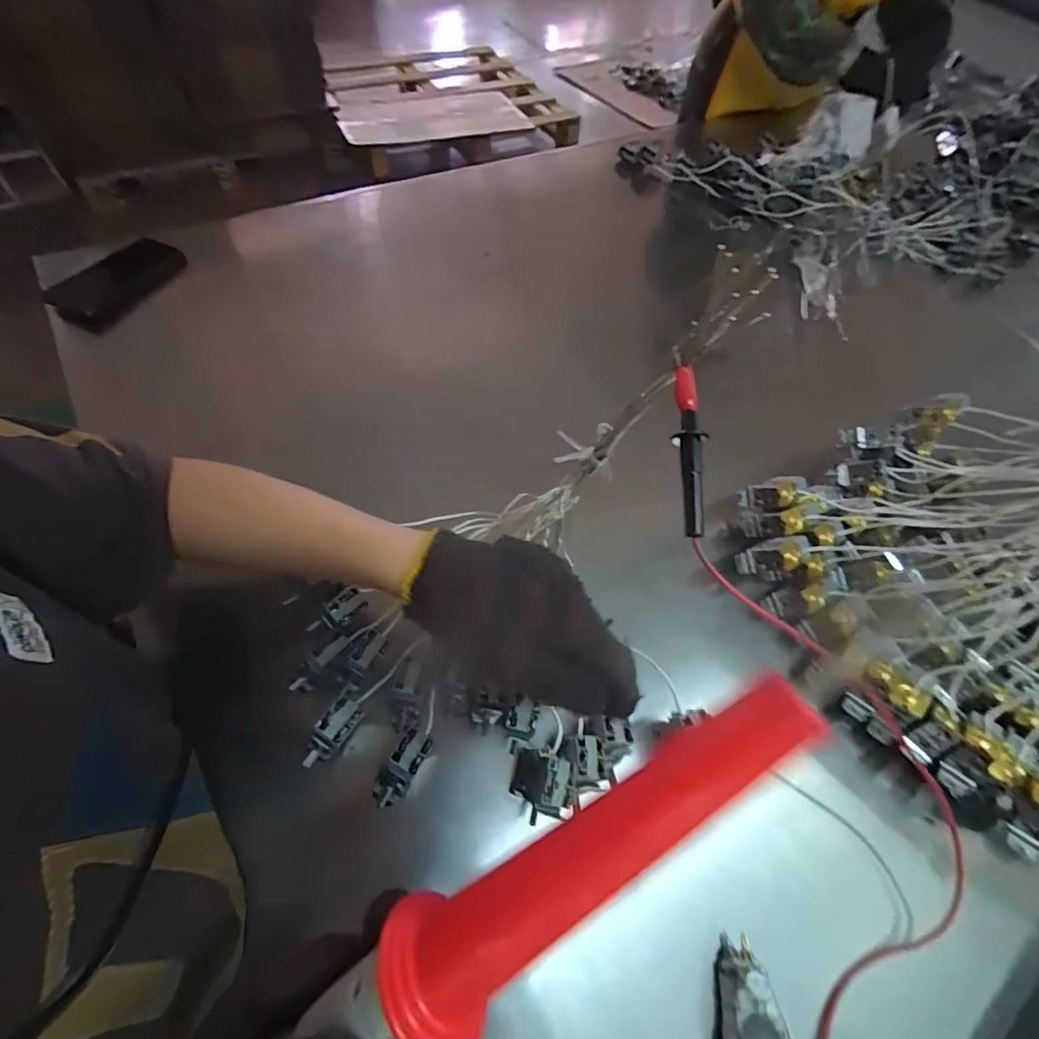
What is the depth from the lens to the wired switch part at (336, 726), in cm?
36.1
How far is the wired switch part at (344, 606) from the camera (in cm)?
40.7
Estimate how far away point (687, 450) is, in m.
0.339
